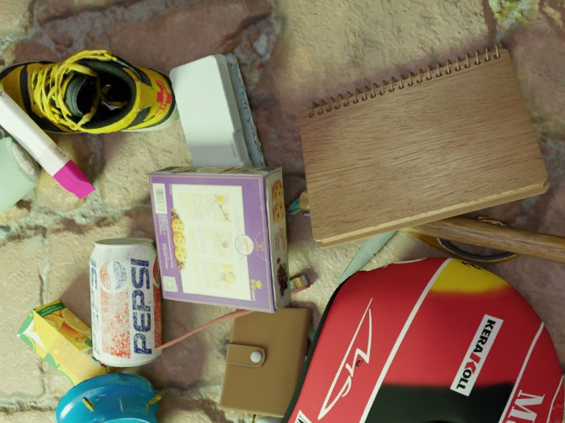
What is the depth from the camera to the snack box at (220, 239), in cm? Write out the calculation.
Edge pixels: (219, 168), (219, 306)
Physical span parallel to the image plane ≈ 14.5 cm
Span in the image = 306 − 168 = 138 px
Focal length ≈ 770 px
Distance = focal length × physical span / span in the image = 770 × 14.5 / 138 = 80.9 cm
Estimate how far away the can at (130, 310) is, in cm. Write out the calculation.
Edge pixels: (123, 238), (128, 366)
Physical span parallel to the image plane ≈ 14.6 cm
Span in the image = √((128 − 123)² + (366 − 238)²) = 128 px
Distance = focal length × physical span / span in the image = 770 × 14.6 / 128 = 87.8 cm
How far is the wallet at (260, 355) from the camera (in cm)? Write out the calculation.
Edge pixels: (286, 307), (267, 416)
Physical span parallel to the image plane ≈ 12.0 cm
Span in the image = √((286 − 267)² + (416 − 307)²) = 111 px
Distance = focal length × physical span / span in the image = 770 × 12.0 / 111 = 83.2 cm
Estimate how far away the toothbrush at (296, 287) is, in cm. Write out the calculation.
Edge pixels: (157, 347), (308, 279)
Physical span parallel to the image plane ≈ 18.2 cm
Span in the image = √((308 − 157)² + (347 − 279)²) = 166 px
Distance = focal length × physical span / span in the image = 770 × 18.2 / 166 = 84.4 cm
